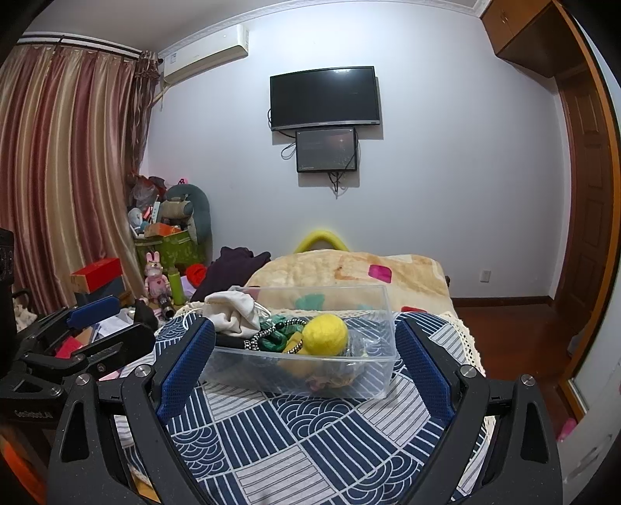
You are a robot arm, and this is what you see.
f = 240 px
- range delta the TV at [324, 97] minus the surface at [285, 331]: 39.1 inches.
- the surface at [313, 151] z distance from camera: 56.8 inches.
